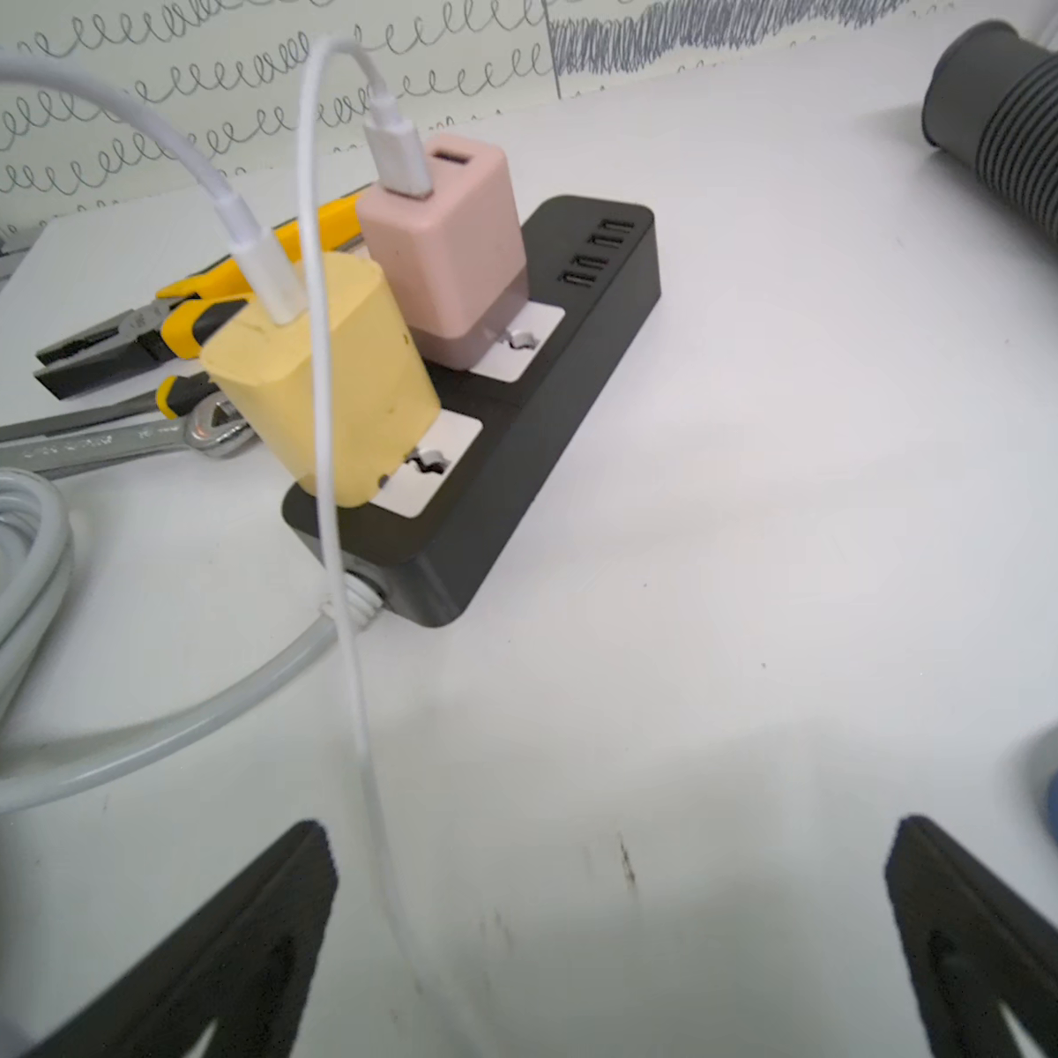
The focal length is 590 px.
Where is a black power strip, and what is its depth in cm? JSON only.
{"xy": [591, 244], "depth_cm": 21.2}
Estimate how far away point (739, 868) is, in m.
0.128
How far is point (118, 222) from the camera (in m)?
0.342
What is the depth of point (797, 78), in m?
0.339
